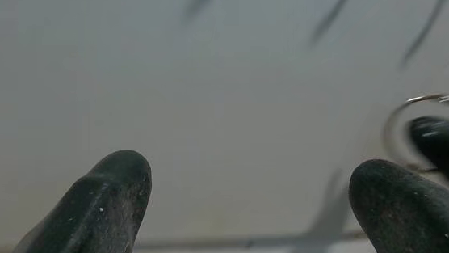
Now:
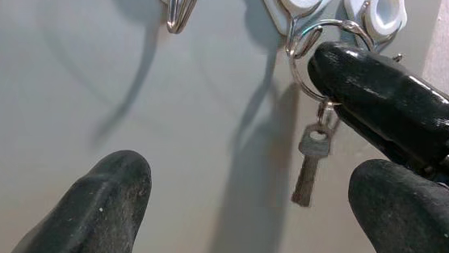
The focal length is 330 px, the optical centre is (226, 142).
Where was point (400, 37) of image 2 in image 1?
out of view
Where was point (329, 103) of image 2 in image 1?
moved
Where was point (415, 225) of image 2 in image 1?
on the gripper
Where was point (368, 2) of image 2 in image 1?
out of view
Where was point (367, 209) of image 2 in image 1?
on the gripper
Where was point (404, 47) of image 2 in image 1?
out of view
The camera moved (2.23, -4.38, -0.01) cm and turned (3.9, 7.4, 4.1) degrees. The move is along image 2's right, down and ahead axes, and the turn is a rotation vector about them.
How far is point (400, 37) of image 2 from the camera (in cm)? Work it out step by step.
In image 1: out of view, so can't triangulate
Depth by eye ≈ 20.5 cm
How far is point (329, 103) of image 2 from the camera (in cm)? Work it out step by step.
In image 1: it moved, so can't triangulate
Depth by eye ≈ 15.3 cm
